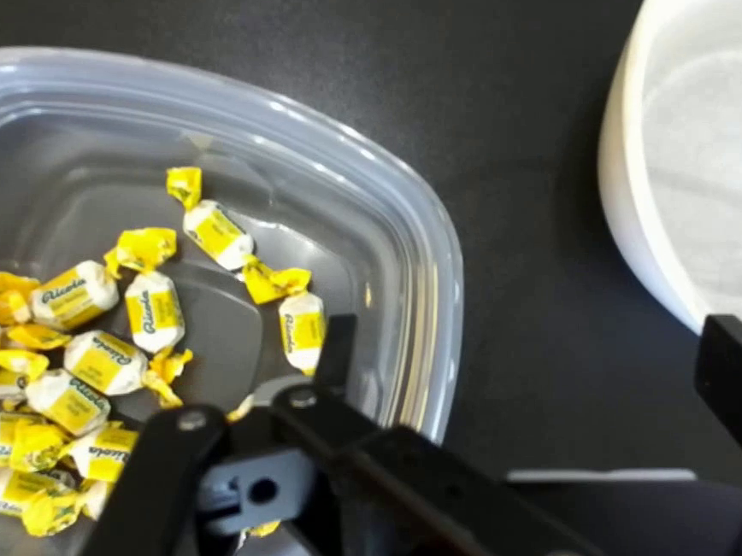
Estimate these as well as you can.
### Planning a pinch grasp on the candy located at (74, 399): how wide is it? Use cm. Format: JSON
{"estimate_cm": 1.5}

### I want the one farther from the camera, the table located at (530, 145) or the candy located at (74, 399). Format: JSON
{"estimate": "table"}

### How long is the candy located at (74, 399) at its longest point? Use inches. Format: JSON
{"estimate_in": 1.0}

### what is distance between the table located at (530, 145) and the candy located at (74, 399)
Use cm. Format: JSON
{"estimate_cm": 18.8}

